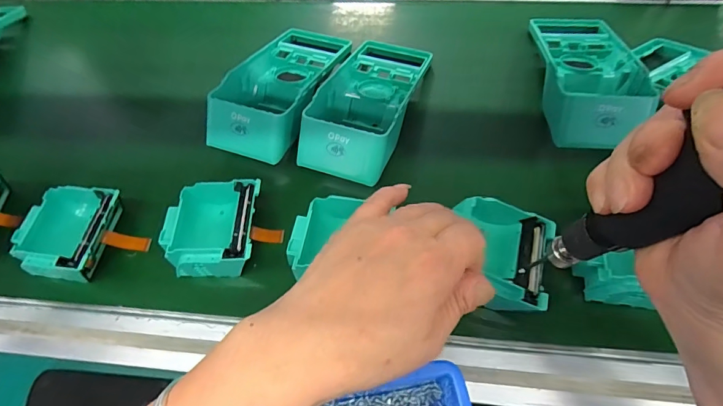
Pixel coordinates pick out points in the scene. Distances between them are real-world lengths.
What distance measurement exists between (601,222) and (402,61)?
294 mm

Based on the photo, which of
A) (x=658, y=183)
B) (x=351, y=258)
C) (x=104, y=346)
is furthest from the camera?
(x=104, y=346)

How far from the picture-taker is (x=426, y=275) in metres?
0.20

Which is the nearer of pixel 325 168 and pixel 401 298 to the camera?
pixel 401 298

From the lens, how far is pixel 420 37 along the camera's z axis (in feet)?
1.58

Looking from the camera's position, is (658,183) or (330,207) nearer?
(658,183)

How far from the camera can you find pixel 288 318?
20.3 centimetres

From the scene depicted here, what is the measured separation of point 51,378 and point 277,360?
225 millimetres

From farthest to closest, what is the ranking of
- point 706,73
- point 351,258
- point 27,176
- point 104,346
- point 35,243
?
1. point 27,176
2. point 35,243
3. point 104,346
4. point 351,258
5. point 706,73

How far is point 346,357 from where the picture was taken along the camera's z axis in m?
0.19

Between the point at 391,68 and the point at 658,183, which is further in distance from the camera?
the point at 391,68

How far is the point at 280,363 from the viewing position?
0.19 meters

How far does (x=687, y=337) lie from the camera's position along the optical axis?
18.6cm

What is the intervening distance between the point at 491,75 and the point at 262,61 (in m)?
0.25

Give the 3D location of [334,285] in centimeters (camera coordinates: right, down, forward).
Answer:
(-1.4, 4.3, 21.1)

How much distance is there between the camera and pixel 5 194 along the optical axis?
1.291 feet

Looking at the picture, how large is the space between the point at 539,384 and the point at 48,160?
51.8 cm

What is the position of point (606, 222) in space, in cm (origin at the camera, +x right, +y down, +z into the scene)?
(12.2, 1.0, 20.3)

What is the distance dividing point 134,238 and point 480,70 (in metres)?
0.39

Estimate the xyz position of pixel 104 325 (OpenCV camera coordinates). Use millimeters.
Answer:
(-204, 97, 322)

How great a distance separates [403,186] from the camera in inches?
11.36

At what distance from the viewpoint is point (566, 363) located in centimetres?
29.4

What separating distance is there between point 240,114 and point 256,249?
0.12 meters
